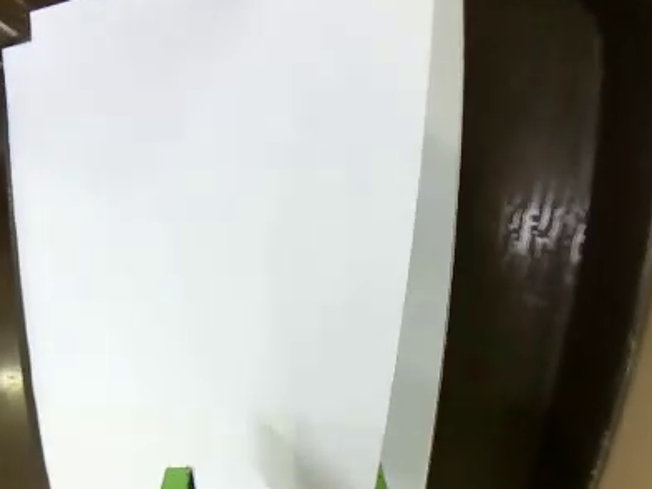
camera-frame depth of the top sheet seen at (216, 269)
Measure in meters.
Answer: 0.192
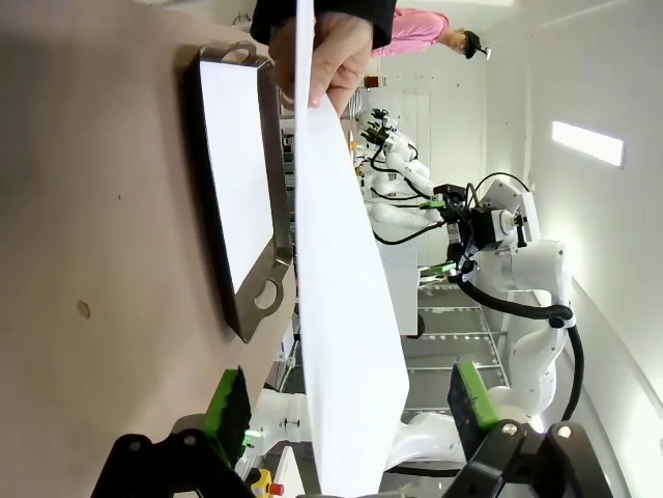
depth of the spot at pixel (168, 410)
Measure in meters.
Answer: 0.338
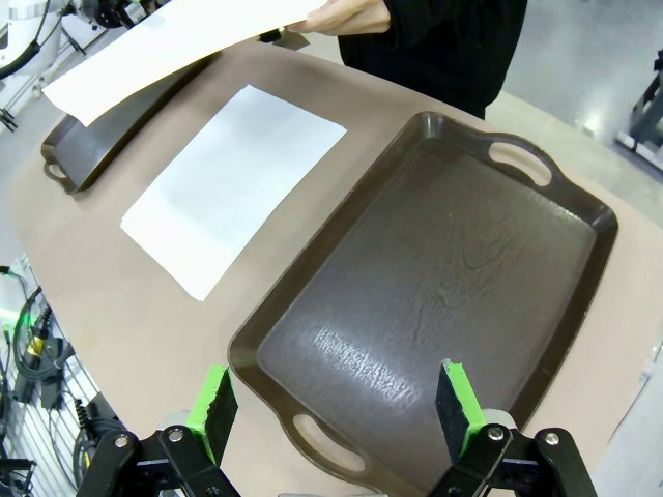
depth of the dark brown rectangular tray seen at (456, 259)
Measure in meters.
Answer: 0.383
